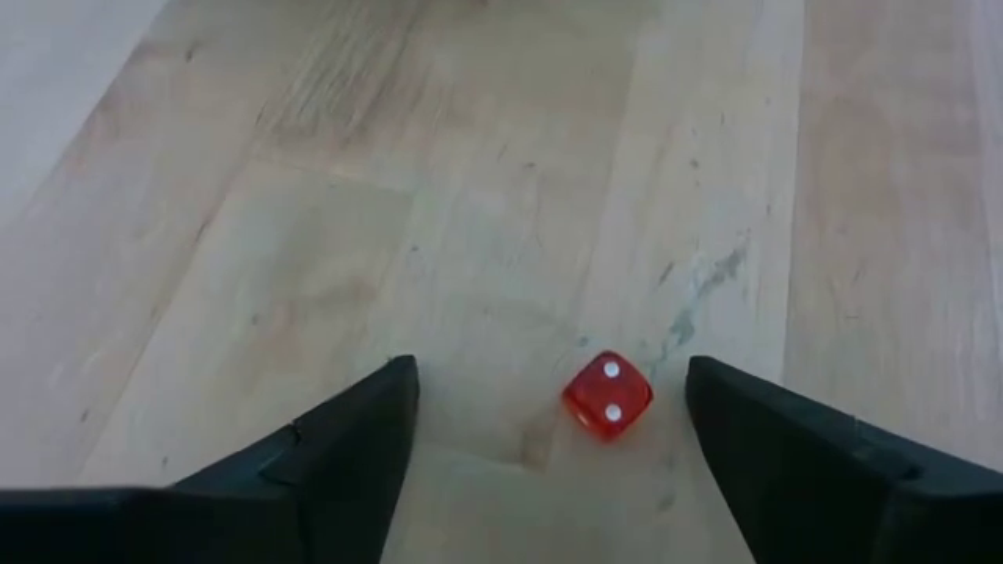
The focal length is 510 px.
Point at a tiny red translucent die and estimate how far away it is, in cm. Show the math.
Pixel: (608, 394)
Edges: (580, 423), (636, 368)
Apparent size = sqrt((636 - 580)**2 + (423 - 368)**2) = 78 px
Real size ~ 1.5 cm
Depth = focal length * real size / apparent size = 510 * 1.5 / 78 = 9.8 cm
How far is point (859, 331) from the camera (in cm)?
10.5
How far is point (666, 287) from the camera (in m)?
0.106
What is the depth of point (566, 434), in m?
0.097
